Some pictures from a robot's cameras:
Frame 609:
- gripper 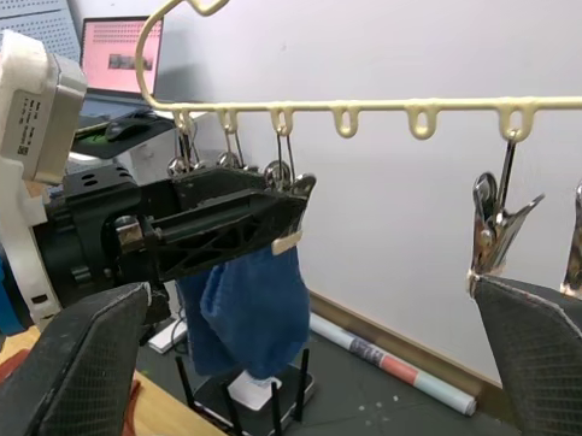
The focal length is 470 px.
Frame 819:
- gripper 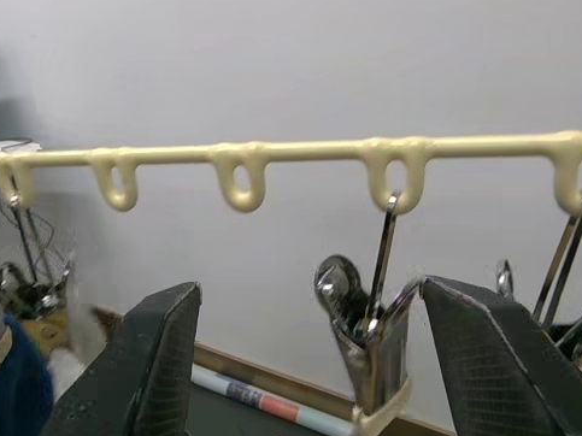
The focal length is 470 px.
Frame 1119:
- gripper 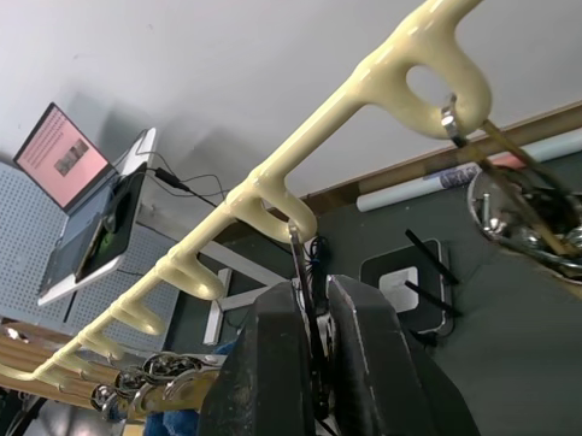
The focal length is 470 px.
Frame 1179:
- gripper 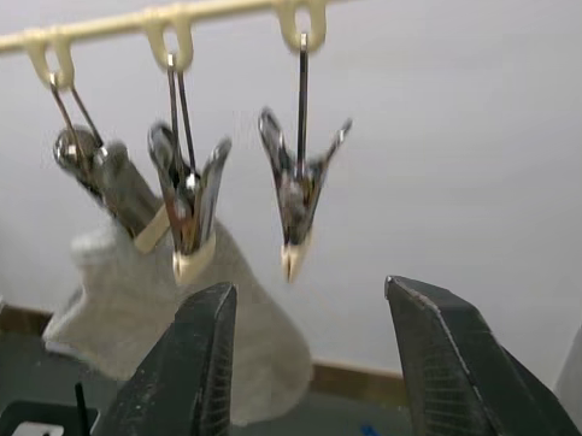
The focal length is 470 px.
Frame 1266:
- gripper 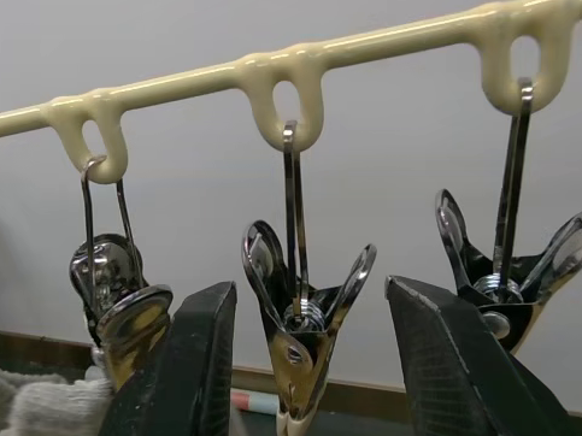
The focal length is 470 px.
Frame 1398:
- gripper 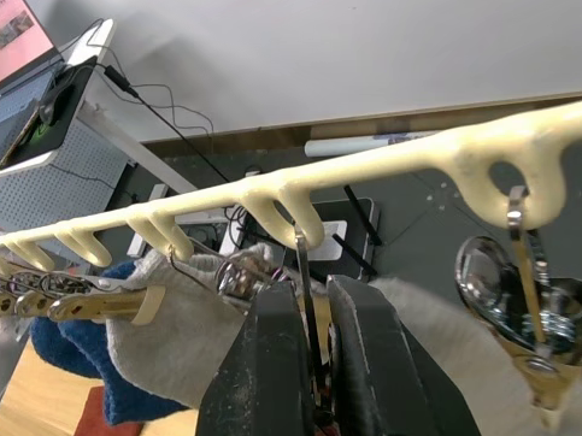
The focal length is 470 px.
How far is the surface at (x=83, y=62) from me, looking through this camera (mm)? 1048 mm
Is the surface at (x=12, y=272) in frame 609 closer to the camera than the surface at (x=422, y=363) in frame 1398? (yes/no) no
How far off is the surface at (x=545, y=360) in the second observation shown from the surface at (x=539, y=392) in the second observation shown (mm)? 7 mm
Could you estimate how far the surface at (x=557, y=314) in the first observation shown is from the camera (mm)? 77 mm
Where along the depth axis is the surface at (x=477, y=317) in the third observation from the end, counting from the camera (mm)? 78 mm
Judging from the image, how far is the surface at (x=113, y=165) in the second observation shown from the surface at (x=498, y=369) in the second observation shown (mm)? 126 mm
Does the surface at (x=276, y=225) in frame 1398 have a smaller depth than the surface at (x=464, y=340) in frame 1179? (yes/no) no
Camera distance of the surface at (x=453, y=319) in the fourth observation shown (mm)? 77 mm
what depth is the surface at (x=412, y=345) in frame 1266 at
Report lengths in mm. 91 mm
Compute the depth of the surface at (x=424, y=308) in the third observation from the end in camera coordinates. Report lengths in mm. 81 mm
